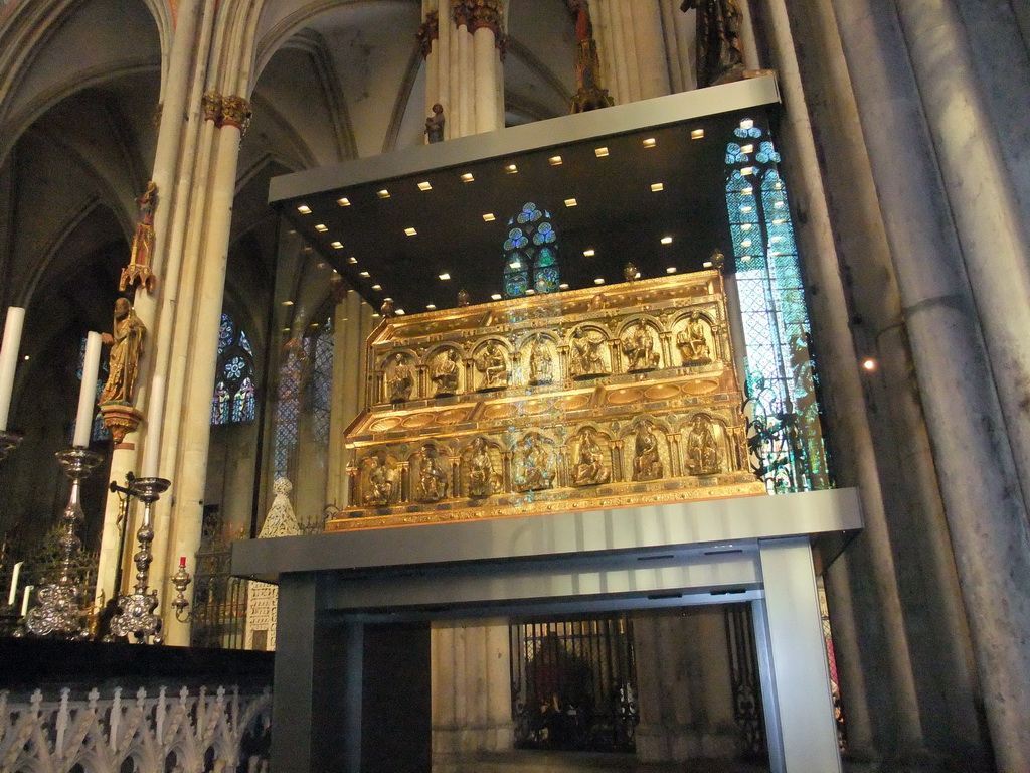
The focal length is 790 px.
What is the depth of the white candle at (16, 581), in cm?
413.7
